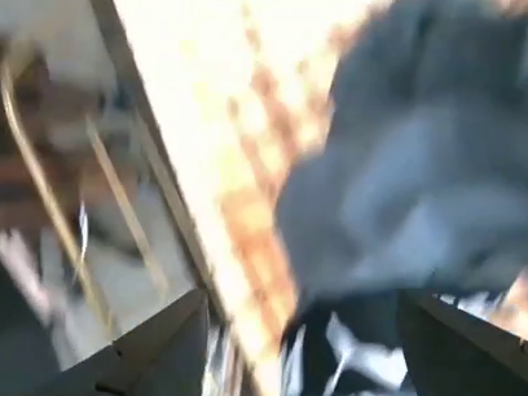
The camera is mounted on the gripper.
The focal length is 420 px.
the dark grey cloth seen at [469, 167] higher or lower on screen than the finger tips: higher
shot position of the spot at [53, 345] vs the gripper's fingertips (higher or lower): lower
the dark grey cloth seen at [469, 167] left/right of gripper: right
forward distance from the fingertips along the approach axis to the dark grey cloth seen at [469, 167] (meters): 0.043
